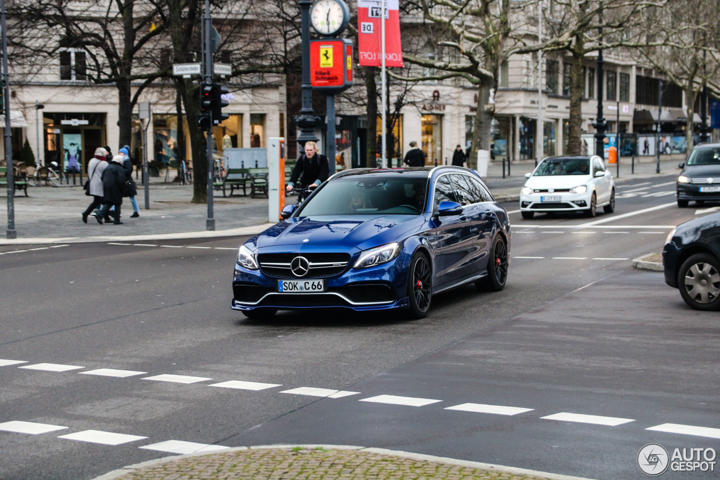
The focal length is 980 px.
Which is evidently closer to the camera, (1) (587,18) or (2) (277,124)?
(1) (587,18)

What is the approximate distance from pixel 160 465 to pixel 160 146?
168 ft

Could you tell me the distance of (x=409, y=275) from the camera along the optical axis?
31.8 feet

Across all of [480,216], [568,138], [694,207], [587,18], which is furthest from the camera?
[568,138]

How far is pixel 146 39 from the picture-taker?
34.1 m

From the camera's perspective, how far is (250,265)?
32.2ft

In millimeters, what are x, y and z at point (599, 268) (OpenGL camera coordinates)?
(3530, -415, -14500)

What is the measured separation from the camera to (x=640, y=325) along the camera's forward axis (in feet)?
31.4

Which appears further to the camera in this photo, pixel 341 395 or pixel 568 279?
pixel 568 279

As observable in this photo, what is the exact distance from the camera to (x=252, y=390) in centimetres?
691

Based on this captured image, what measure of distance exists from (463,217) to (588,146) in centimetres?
4986

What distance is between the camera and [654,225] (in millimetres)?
21969

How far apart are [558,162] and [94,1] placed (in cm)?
2395

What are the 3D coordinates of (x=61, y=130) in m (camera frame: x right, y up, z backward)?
(-15.76, 5.77, -51.94)

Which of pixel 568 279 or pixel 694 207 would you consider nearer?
pixel 568 279

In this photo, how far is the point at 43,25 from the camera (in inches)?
1320

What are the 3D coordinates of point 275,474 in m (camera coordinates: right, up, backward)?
(-0.41, -1.12, -4.71)

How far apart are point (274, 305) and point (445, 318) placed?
1812 millimetres

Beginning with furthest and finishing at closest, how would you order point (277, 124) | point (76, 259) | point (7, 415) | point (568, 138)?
point (277, 124) → point (568, 138) → point (76, 259) → point (7, 415)

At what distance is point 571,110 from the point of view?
4722 centimetres

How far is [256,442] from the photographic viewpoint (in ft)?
18.2

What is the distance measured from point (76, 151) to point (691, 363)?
48352 mm

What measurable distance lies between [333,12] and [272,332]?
1690 cm
